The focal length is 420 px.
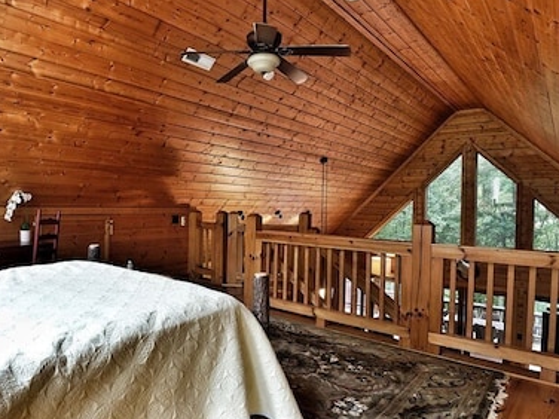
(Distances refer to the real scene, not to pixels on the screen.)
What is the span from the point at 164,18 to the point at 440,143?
6260mm

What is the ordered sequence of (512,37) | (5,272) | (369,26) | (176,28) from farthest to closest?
1. (369,26)
2. (176,28)
3. (512,37)
4. (5,272)

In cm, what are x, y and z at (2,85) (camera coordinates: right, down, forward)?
(-216, -97, 299)

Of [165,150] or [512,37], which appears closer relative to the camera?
[512,37]

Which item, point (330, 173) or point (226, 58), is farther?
point (330, 173)

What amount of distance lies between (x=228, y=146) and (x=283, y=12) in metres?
1.92

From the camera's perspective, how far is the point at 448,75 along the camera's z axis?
5669 mm

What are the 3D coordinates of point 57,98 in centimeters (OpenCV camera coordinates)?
(-192, -96, 338)

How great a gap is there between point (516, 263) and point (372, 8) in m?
2.33

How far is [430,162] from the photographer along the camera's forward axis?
8359 millimetres

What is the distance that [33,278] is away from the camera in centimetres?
218

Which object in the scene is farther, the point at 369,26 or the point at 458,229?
the point at 458,229

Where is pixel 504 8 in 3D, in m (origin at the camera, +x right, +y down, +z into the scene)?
(1.09, -1.00, 2.27)

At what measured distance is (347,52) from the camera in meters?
2.75

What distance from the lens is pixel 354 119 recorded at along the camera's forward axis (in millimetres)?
6258

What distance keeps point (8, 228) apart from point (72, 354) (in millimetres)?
3435

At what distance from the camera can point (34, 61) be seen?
2981 mm

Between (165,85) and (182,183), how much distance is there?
5.70 feet

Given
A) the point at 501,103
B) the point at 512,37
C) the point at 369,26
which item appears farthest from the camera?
the point at 501,103

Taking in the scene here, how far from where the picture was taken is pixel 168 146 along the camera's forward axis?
15.3 feet

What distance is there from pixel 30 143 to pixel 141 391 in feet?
10.0

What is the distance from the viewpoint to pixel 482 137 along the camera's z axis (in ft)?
25.7

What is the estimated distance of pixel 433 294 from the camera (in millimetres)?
3429
